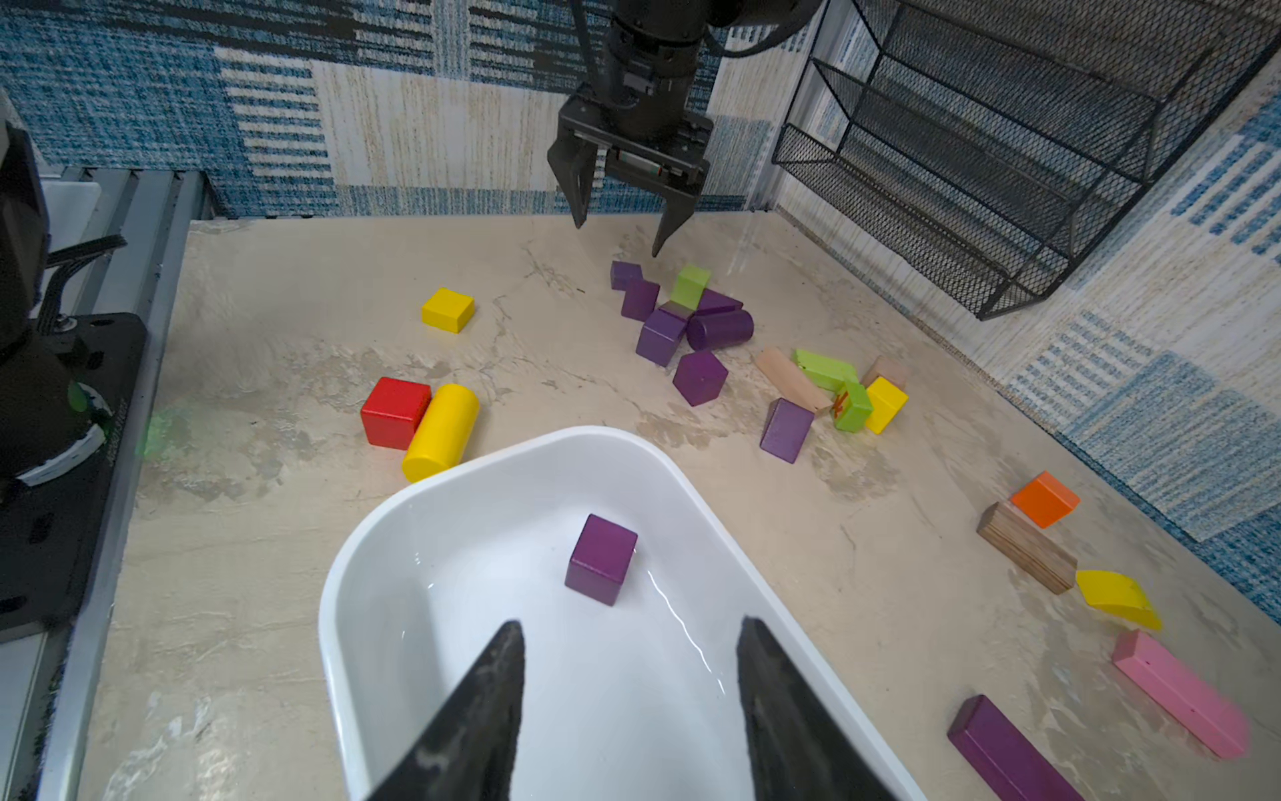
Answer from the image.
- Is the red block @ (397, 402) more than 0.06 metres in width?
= no
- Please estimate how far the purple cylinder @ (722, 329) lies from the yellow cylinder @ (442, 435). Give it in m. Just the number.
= 0.26
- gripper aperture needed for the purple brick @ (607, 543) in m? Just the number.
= 0.03
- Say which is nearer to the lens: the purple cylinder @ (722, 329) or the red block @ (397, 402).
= red block
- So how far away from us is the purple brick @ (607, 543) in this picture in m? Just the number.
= 0.24
